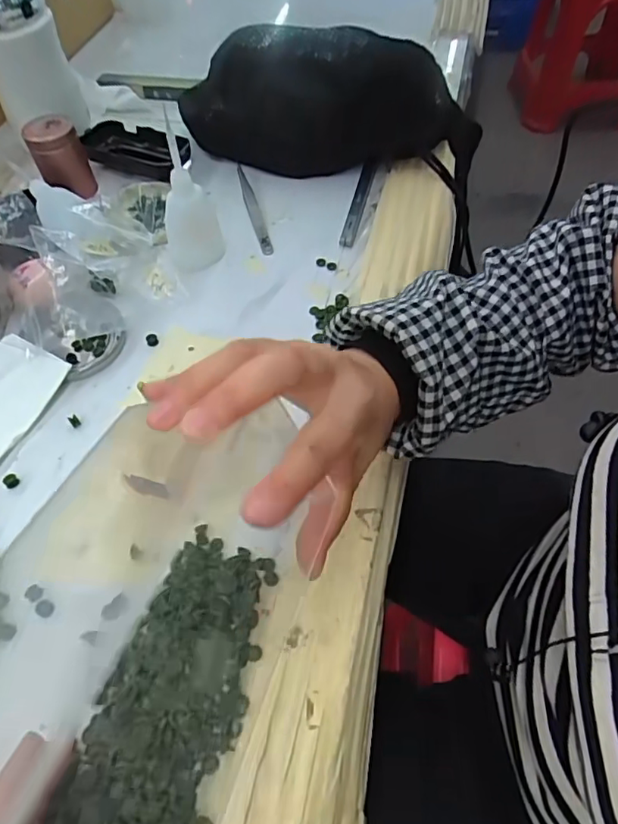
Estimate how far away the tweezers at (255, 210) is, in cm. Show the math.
Edge pixels: (239, 164), (269, 255)
True span parallel to the image plane: about 8.9 cm
Span in the image = sqrt((269 - 239)^2 + (255 - 164)^2) = 96 px
Focal length: about 550 px
Distance = focal length * true span / span in the image = 550 * 8.9 / 96 = 51.0 cm
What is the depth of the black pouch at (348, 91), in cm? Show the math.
Edge pixels: (180, 117), (479, 125)
True span parallel to the image plane: about 28.5 cm
Span in the image = sqrt((479 - 180)^2 + (125 - 117)^2) = 299 px
Distance = focal length * true span / span in the image = 550 * 28.5 / 299 = 52.4 cm
